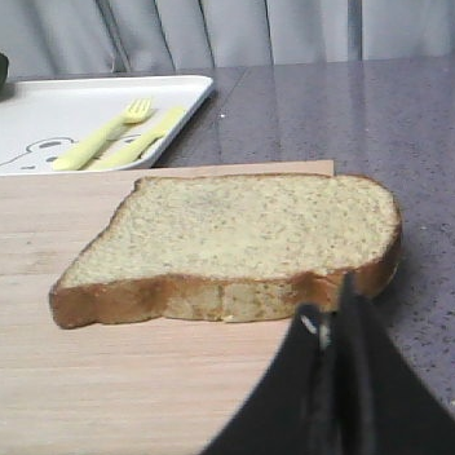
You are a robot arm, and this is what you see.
Q: how far are the fingertips from the bread? Answer in inches. Answer in a sentence.
The gap is 6.5 in.
